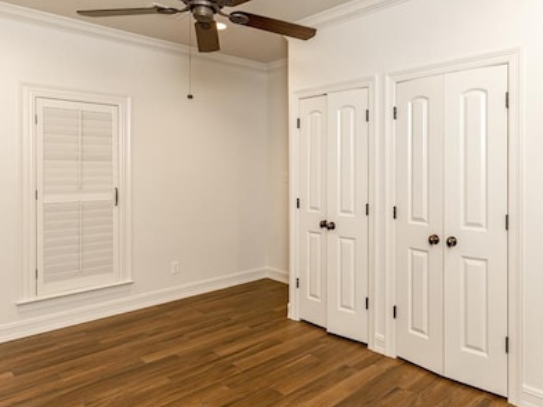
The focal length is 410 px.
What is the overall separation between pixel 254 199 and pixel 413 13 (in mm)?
3161

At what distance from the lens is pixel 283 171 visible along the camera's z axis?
5212 mm

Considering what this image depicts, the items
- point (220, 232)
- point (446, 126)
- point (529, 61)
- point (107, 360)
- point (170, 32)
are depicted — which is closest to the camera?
point (529, 61)

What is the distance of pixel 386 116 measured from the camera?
2958 mm

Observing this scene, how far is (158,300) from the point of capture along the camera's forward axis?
4.63 meters

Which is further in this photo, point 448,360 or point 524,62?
point 448,360

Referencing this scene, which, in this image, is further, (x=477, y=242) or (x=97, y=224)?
(x=97, y=224)

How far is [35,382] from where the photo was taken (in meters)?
3.13

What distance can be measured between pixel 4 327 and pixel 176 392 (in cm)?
188

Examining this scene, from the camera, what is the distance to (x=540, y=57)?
81.9 inches

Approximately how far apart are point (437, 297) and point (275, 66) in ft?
11.7

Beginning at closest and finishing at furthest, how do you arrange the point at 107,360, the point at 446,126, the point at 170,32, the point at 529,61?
the point at 529,61, the point at 446,126, the point at 107,360, the point at 170,32

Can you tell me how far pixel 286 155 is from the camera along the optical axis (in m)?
5.18

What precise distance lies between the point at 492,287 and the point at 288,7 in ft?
8.55

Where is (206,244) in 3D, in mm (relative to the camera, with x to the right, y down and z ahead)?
(-703, 458, 4951)

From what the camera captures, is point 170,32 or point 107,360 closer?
point 107,360

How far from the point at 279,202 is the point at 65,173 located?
7.60 feet

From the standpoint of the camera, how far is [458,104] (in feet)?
8.16

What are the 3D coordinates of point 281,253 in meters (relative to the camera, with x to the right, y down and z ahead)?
(0.16, 0.62, 5.31)

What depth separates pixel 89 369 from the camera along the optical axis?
3.28m

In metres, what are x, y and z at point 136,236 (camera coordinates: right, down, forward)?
(-1.32, 0.32, 4.47)

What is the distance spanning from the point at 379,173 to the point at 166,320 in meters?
2.46

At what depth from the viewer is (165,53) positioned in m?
4.47
